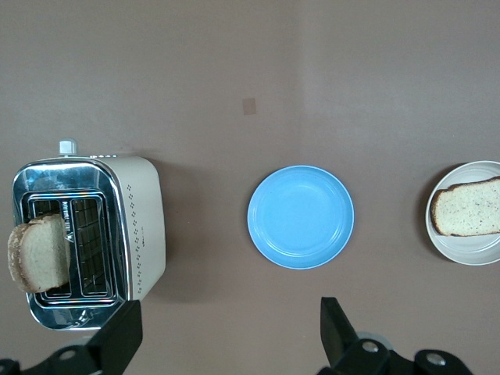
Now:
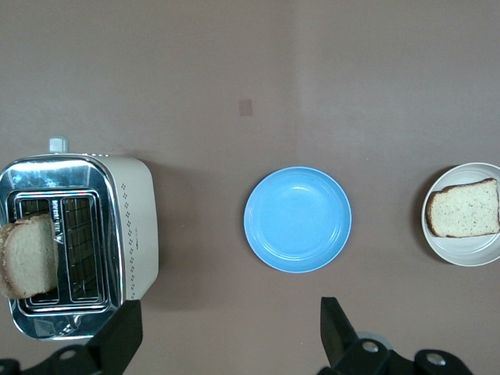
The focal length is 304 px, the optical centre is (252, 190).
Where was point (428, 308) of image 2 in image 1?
[431, 306]
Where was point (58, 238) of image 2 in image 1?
[69, 237]
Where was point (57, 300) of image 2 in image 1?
[69, 294]
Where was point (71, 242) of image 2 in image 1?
[81, 240]
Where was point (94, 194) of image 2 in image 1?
[101, 195]
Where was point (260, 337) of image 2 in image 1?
[264, 330]
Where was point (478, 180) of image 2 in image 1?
[486, 178]
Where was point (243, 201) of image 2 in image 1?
[247, 198]
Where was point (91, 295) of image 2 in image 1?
[100, 290]
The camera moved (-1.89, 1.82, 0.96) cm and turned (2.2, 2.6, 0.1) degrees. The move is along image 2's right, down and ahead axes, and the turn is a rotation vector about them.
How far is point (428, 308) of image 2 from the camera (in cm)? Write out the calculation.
In image 1: (431, 306)
Lens distortion: small
With the camera's turn undone = (431, 306) rotated by (-2.2, -2.6, -0.1) degrees = (416, 316)
Parallax in x = 416 - 428 = -12 px
Pixels from centre = 416 - 252 = 164 px
Depth = (focal length × move right - pixels from centre × move ahead) / parallax = (304 × (-1.89) - 164 × 0.96) / (-12) = (-574.56 - 157.44) / (-12) = -732 / (-12) = 61.0 cm
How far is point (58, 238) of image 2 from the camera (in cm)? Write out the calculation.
In image 1: (69, 237)
Lens distortion: small
With the camera's turn undone = (69, 237) rotated by (-2.2, -2.6, -0.1) degrees = (48, 251)
Parallax in y = 251 - 238 = 13 px
Pixels from centre = 251 - 190 = 61 px
Depth = (focal length × move down - pixels from centre × move ahead) / parallax = (304 × 1.82 - 61 × 0.96) / 13 = (553.28 - 58.56) / 13 = 494.72 / 13 = 38.1 cm
